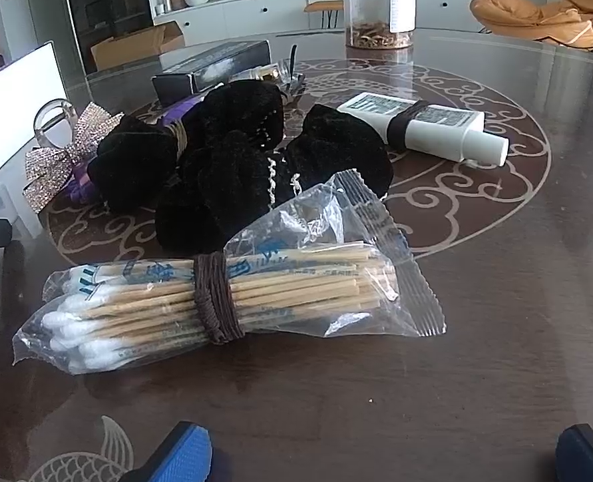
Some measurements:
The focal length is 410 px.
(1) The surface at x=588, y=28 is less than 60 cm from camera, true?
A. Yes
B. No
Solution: B
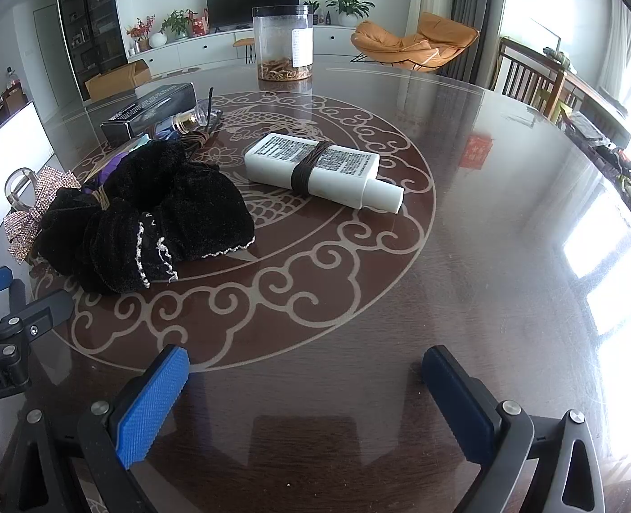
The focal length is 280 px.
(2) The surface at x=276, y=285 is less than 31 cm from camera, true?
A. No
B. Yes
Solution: B
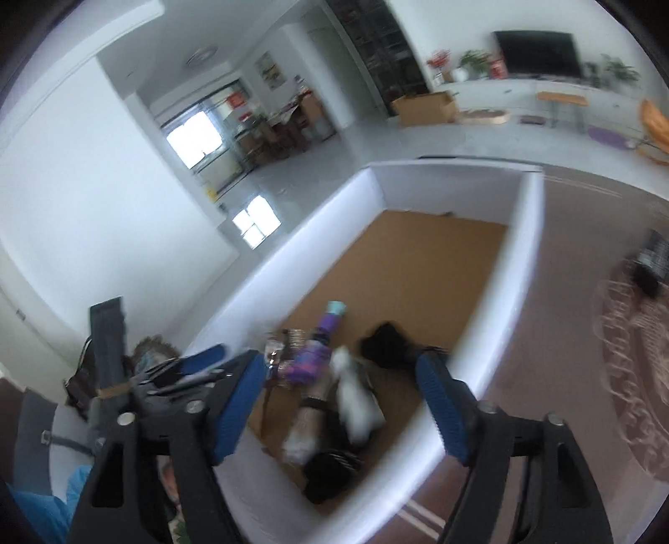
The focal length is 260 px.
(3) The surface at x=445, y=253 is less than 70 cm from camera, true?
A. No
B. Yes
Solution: B
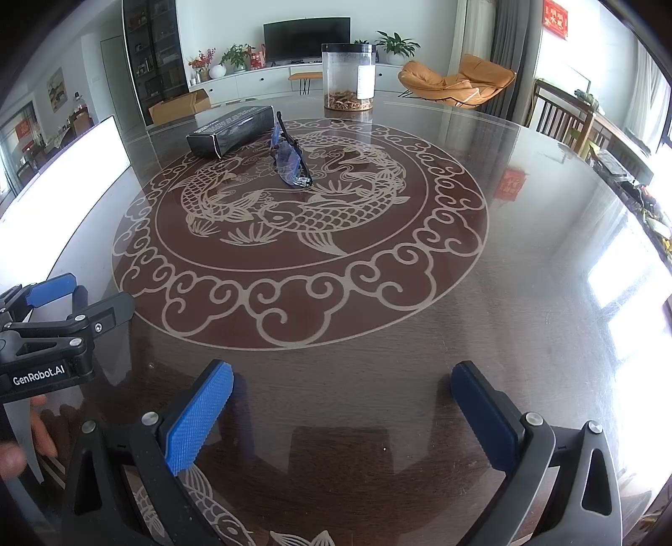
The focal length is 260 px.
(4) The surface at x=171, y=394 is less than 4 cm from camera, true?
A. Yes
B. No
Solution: B
